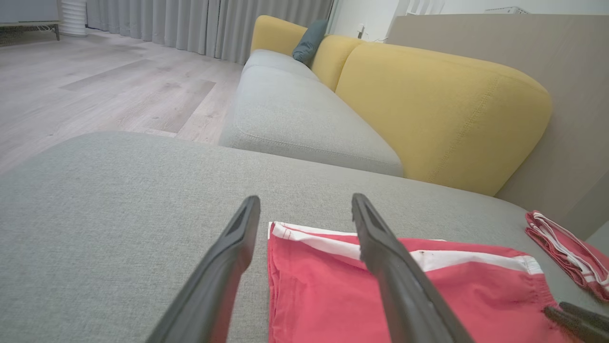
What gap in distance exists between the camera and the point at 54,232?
0.661 ft

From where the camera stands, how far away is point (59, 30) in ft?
7.096

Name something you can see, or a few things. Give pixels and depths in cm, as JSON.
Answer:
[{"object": "yellow backrest", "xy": [442, 109], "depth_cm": 68.4}]

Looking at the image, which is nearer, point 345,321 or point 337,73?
point 345,321

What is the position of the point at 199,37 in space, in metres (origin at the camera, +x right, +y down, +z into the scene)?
(-1.460, -2.005, 3.155)

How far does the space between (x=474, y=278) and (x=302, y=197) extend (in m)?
0.224

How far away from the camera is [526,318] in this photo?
225 millimetres

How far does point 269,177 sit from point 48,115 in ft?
4.371

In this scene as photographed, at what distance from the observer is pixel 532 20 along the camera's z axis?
744mm

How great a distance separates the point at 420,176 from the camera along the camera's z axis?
73.3cm

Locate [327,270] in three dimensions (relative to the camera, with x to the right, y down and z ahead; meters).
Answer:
(0.022, 0.085, 0.222)

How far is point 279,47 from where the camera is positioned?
2533 millimetres

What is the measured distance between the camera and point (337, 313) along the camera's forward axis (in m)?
0.190

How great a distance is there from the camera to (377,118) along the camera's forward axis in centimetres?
101.0

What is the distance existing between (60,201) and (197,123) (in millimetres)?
1219

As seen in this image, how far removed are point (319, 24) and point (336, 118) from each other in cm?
185.3

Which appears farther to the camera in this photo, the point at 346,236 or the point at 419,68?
the point at 419,68

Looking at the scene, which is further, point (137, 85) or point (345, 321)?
point (137, 85)
